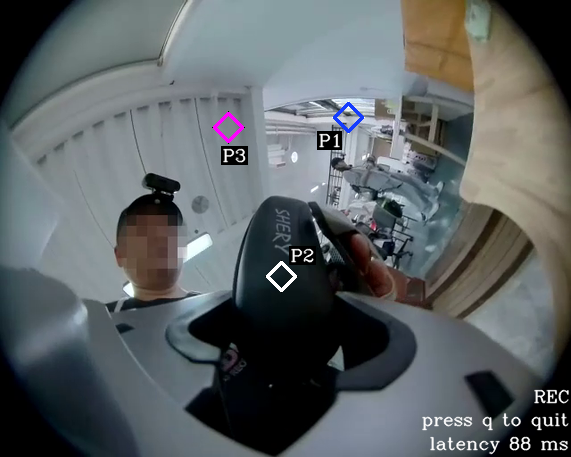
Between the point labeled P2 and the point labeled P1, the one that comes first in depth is the point labeled P2.
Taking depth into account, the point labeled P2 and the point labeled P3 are 2.08 m apart.
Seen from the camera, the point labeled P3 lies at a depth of 1.49 m.
